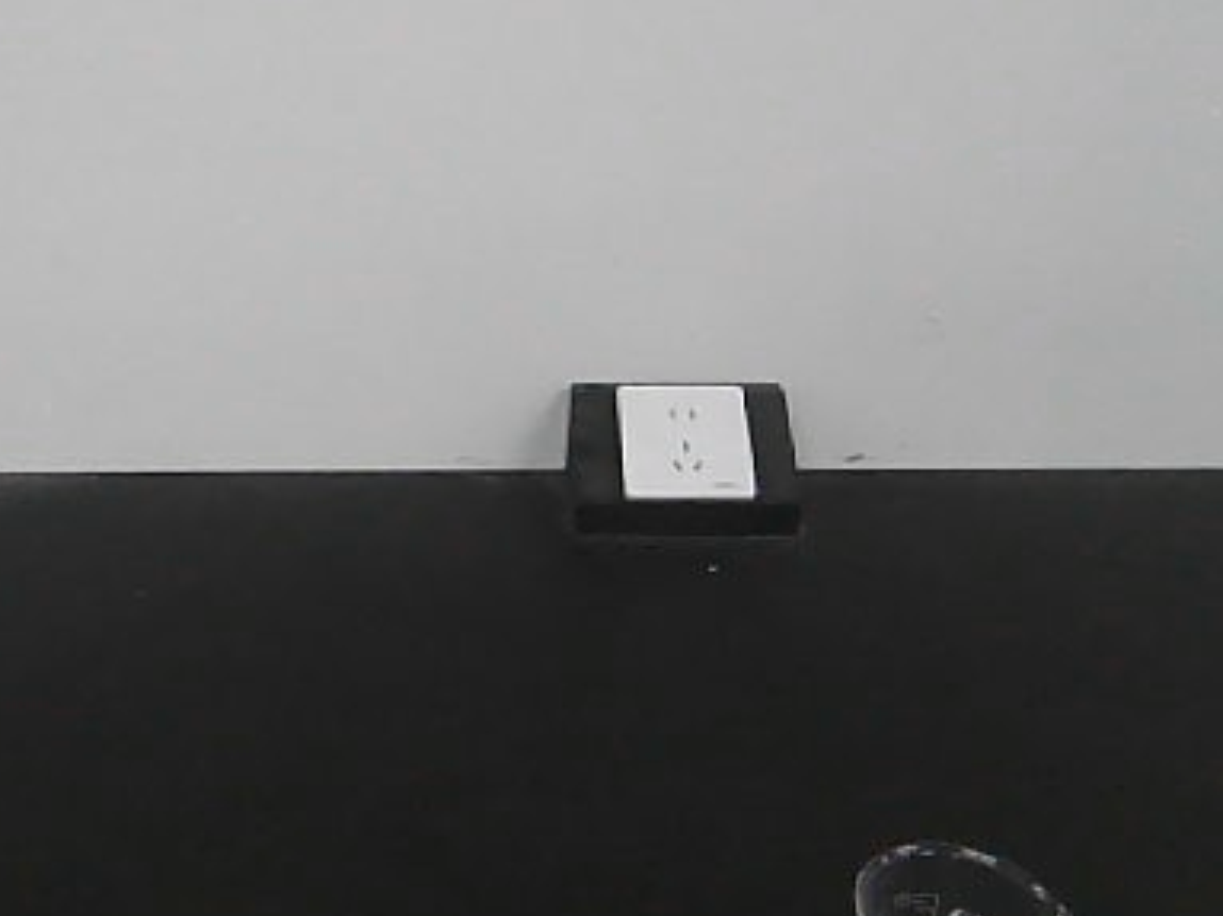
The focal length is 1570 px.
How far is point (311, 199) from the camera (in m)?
1.025
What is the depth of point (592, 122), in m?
1.000
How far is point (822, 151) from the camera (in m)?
1.011
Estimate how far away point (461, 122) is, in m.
1.004
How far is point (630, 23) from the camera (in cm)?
97.5
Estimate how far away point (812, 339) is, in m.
1.063
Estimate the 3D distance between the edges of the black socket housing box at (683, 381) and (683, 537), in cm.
10.9
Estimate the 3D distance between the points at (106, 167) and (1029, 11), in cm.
59.2
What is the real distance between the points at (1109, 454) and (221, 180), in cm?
65.0
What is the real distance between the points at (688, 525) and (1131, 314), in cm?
34.6
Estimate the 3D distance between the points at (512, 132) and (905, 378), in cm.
32.0
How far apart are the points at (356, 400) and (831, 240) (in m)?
0.338
